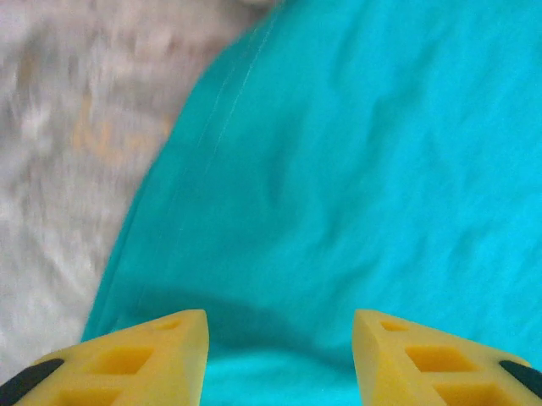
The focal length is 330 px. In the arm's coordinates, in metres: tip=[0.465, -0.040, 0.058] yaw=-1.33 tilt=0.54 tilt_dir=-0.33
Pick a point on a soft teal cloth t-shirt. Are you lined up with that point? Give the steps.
Soft teal cloth t-shirt: pixel (347, 167)
Spot straight below the gripper: (248, 293)
Offset right in the picture ≈ 0.042 m
Offset up in the picture ≈ 0.050 m
Picture right, in the arm's axes = (cos(yaw), sin(yaw)) = (cos(-1.33), sin(-1.33)) = (0.238, -0.971)
Picture up, in the arm's axes = (-sin(yaw), cos(yaw)) = (0.971, 0.238)
Move = offset right · picture right + offset up · picture up = 0.042 · (0.238, -0.971) + 0.050 · (0.971, 0.238) = (0.059, -0.029) m
New position = tip + move = (0.465, -0.040) + (0.059, -0.029) = (0.524, -0.069) m
Distance to move = √(0.059² + (-0.029)²) = 0.066 m
Lined up (within 0.02 m)? 0.066 ≥ 0.02, so no
